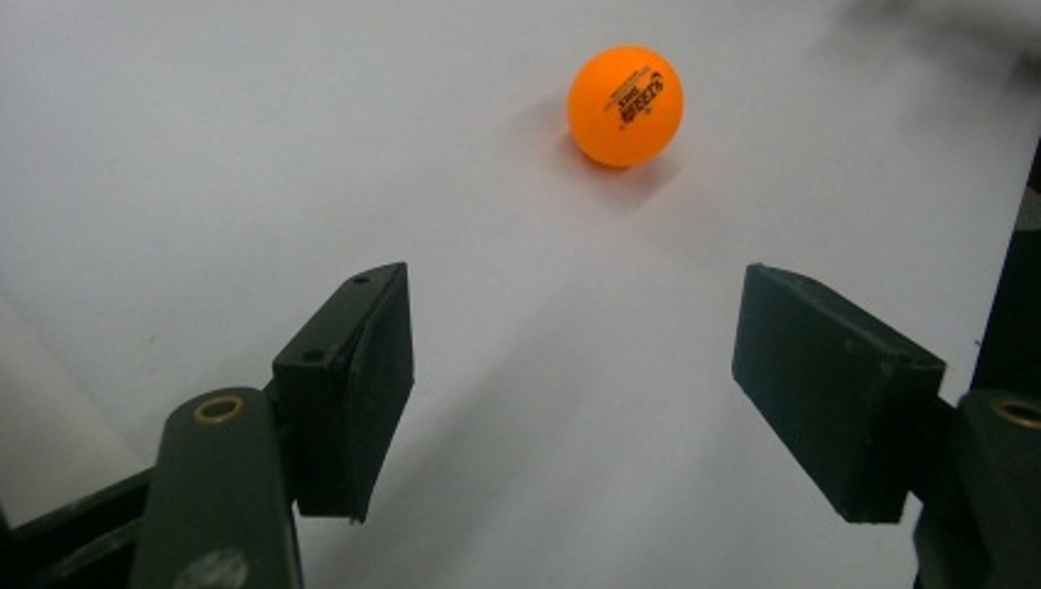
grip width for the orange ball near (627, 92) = 4 centimeters.
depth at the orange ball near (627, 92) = 17 centimeters.
